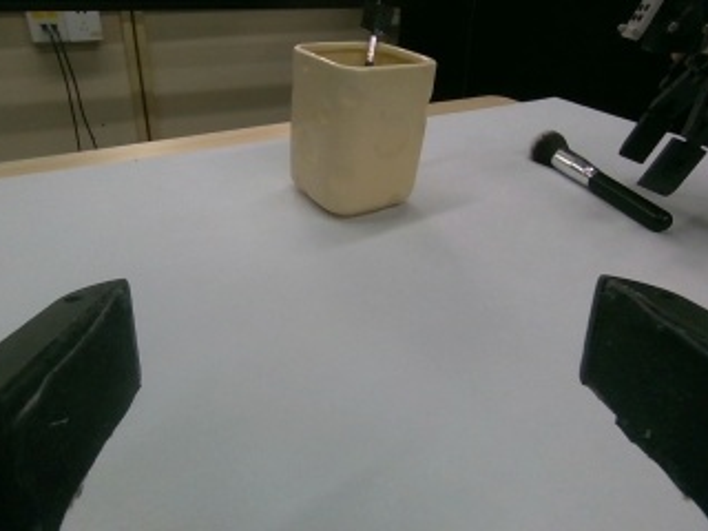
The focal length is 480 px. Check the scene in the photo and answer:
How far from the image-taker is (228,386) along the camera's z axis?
0.714 ft

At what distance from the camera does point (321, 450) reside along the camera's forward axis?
19.6cm

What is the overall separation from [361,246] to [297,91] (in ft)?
0.40

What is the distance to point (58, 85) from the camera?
1.23 meters

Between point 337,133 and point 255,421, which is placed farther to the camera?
point 337,133

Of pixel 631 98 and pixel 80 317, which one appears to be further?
pixel 631 98

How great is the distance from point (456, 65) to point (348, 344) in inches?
57.64

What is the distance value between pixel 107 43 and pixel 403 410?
143.6cm

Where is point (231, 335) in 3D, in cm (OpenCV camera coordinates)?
(-6.4, 3.6, 24.5)

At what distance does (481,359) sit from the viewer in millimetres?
252

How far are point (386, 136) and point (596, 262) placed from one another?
16.9cm

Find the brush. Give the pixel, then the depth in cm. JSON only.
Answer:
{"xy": [600, 182], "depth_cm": 43.3}

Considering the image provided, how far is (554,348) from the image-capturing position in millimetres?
265

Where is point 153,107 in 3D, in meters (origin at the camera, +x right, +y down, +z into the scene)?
(-0.625, -0.494, 1.446)

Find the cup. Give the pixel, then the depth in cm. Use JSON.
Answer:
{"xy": [361, 125], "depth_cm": 31.8}

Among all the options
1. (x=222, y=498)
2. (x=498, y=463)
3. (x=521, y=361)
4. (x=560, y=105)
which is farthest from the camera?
(x=560, y=105)

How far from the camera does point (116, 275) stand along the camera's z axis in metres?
0.28

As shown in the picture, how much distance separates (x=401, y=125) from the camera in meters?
0.34

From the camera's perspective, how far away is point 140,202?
35.3 centimetres
